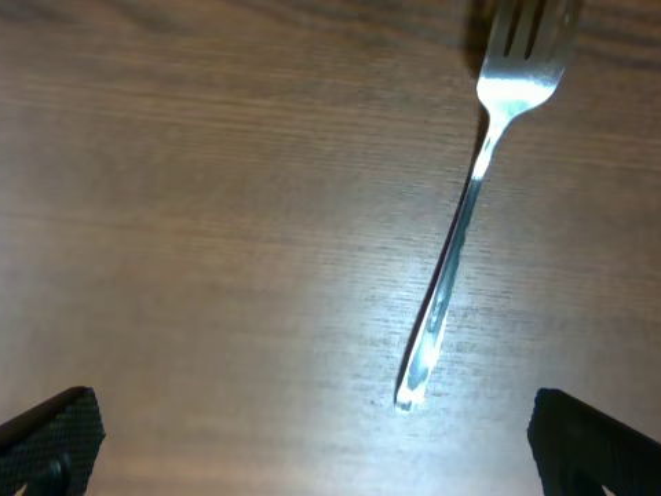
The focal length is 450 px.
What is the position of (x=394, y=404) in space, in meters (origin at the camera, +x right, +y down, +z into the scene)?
(0.032, 0.079, 0.229)

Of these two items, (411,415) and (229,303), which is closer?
(229,303)

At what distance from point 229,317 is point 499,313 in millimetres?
122

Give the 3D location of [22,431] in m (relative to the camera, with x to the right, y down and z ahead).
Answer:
(-0.050, 0.030, 0.069)

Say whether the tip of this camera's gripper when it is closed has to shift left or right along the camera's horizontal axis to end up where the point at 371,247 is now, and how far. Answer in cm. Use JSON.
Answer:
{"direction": "right", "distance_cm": 2.1}

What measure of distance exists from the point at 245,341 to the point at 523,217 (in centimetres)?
13.3

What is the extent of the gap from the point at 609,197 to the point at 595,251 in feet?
0.077

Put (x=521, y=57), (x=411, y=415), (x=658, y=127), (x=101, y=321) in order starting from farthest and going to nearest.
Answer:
1. (x=411, y=415)
2. (x=101, y=321)
3. (x=658, y=127)
4. (x=521, y=57)

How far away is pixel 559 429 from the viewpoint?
8.6cm

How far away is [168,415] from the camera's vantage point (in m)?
0.234

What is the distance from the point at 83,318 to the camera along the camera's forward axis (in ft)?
0.670

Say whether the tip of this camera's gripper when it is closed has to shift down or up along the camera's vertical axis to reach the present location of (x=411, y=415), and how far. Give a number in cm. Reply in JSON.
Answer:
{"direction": "down", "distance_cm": 5.2}

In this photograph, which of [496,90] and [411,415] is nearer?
[496,90]

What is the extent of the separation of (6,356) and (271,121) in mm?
181

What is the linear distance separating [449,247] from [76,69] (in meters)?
0.156

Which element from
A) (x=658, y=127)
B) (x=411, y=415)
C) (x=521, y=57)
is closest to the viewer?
(x=521, y=57)

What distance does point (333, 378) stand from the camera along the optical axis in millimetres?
221

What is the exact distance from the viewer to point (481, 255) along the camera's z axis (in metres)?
0.189

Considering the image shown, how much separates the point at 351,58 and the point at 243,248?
3.38 inches

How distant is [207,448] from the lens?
245 mm

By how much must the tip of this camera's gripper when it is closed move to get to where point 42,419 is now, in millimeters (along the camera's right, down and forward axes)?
(-45, -5, -21)

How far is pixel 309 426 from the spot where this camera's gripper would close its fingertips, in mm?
154

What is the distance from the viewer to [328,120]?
0.163 meters

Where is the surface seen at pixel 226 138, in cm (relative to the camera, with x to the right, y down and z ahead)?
(-3.9, -4.1, 16.5)

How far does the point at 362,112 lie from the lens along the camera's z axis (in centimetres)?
16.2

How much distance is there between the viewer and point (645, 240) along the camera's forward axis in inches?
7.30

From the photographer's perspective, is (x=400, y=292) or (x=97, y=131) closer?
(x=97, y=131)
